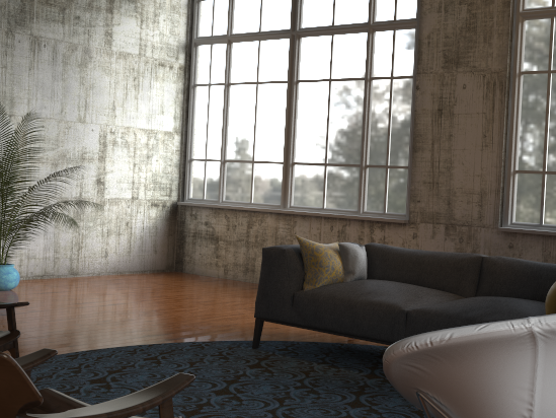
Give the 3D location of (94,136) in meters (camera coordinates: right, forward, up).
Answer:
(-2.32, 11.55, 0.92)

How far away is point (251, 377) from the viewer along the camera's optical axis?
240 inches

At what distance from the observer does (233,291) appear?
422 inches

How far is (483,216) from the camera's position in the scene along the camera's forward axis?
9.48 metres

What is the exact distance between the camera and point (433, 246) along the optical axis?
32.5 feet

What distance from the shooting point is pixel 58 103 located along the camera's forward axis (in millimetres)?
11119

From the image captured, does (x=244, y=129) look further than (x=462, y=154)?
Yes

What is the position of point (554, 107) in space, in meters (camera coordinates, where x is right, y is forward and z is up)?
(2.83, 9.03, 1.04)

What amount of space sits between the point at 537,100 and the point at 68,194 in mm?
5782

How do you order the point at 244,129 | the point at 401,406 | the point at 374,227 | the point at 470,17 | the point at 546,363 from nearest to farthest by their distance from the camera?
1. the point at 546,363
2. the point at 401,406
3. the point at 470,17
4. the point at 374,227
5. the point at 244,129

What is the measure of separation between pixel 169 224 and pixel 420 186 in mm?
4054

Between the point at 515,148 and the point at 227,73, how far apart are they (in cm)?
442

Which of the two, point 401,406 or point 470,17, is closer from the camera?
point 401,406

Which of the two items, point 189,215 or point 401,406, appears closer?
point 401,406

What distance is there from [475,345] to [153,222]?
10118 millimetres

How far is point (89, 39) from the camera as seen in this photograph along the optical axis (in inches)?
449

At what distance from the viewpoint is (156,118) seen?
40.3 feet

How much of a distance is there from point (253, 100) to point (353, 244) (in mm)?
4693

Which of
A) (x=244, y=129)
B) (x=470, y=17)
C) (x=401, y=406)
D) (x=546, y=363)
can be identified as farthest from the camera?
(x=244, y=129)

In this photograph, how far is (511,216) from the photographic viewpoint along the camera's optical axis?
9.33 metres

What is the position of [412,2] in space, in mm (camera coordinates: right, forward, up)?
(1546, 10193, 2367)

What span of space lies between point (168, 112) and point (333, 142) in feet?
8.85

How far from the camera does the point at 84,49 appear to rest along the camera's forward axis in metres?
11.4
